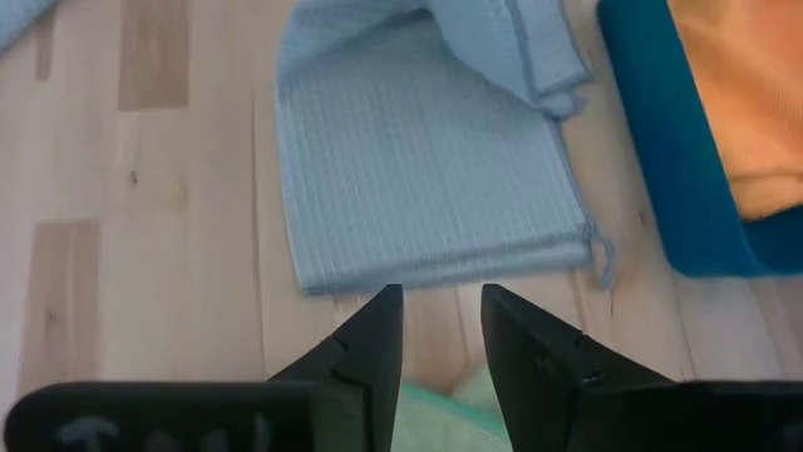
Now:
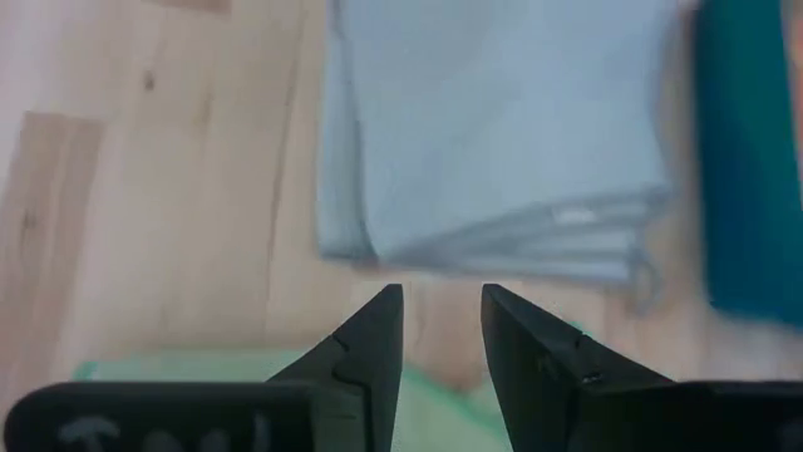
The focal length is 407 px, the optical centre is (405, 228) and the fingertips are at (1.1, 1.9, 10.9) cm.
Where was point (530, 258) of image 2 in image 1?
[494, 255]
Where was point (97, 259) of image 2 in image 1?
[112, 336]
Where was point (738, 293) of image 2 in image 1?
[694, 254]
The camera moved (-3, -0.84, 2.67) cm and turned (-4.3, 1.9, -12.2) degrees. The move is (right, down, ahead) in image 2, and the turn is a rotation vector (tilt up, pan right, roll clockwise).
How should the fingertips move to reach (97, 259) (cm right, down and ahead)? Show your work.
Match in image 1: (112, 336)
Lens distortion: small
Without the rotation = (112, 336) rotated by (4.3, -1.9, 12.2) degrees = (81, 240)
Disparity in y = 240 - 259 = -19 px
Pixels from centre = 240 - 228 = 12 px
Depth = (focal length * move down - pixels from centre * move ahead) / disparity = (407 * (-0.84) - 12 * 2.67) / (-19) = (-341.88 - 32.04) / (-19) = -373.92 / (-19) = 19.7 cm
Right of the camera ≈ -15.1 cm
Down from the camera ≈ 1.5 cm
From the fingertips = (right, down, depth) - fingertips = (-15.1, 1.5, 19.7) - (1.1, 1.9, 10.9) = (-16.2, -0.4, 8.8) cm
Would closing now pinch that exact spot? no
